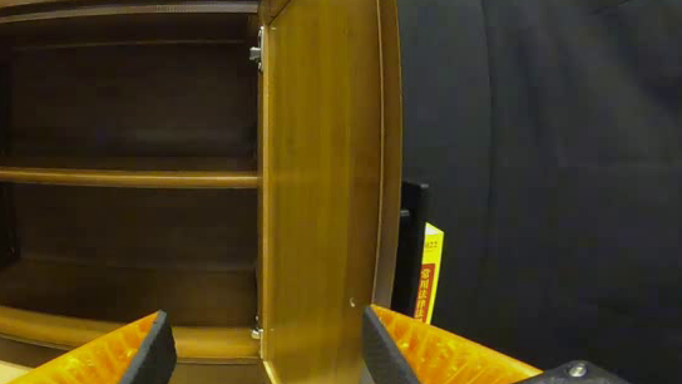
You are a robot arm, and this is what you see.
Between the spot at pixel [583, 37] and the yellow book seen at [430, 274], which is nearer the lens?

yellow book seen at [430, 274]

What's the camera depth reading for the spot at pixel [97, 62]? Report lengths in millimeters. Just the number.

639

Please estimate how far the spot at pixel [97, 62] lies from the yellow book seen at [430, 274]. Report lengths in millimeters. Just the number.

747

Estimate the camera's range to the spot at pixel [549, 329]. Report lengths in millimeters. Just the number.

957

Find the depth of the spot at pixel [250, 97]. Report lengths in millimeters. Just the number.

725

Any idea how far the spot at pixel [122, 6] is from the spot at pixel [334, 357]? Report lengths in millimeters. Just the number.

477

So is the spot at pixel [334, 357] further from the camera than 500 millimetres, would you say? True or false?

false

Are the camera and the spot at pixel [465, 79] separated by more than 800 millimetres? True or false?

true

